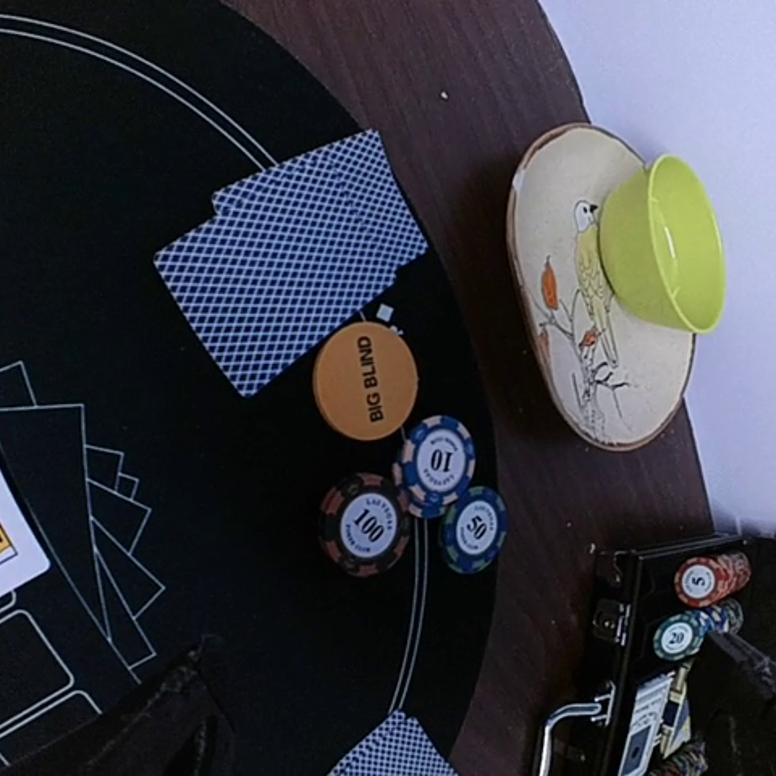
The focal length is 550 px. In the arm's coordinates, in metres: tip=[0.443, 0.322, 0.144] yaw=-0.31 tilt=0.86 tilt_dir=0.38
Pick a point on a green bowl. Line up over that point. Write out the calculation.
Green bowl: at (673, 235)
Spot straight below the gripper: (239, 557)
Offset right in the image ≈ 0.269 m
Offset up in the image ≈ 0.176 m
Image right, in the arm's axes = (cos(yaw), sin(yaw)) = (cos(-0.31), sin(-0.31)) = (0.952, -0.305)
Image up, in the arm's axes = (-sin(yaw), cos(yaw)) = (0.305, 0.952)
Move = offset right × image right + offset up × image up = 0.269 × (0.952, -0.305) + 0.176 × (0.305, 0.952) = (0.310, 0.086) m
New position = tip + move = (0.443, 0.322) + (0.310, 0.086) = (0.753, 0.408) m
Length of the move = √(0.310² + 0.086²) = 0.322 m
Lined up before the move (within 0.02 m)? 0.322 ≥ 0.02, so no
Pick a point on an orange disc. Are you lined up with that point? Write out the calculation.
Orange disc: at (364, 372)
Spot straight below the gripper: (239, 557)
Offset right in the image ≈ 0.053 m
Offset up in the image ≈ 0.071 m
Image right, in the arm's axes = (cos(yaw), sin(yaw)) = (cos(-0.31), sin(-0.31)) = (0.952, -0.305)
Image up, in the arm's axes = (-sin(yaw), cos(yaw)) = (0.305, 0.952)
Move = offset right × image right + offset up × image up = 0.053 × (0.952, -0.305) + 0.071 × (0.305, 0.952) = (0.072, 0.051) m
New position = tip + move = (0.443, 0.322) + (0.072, 0.051) = (0.515, 0.373) m
Length of the move = √(0.072² + 0.051²) = 0.088 m
Lined up (within 0.02 m)? 0.088 ≥ 0.02, so no
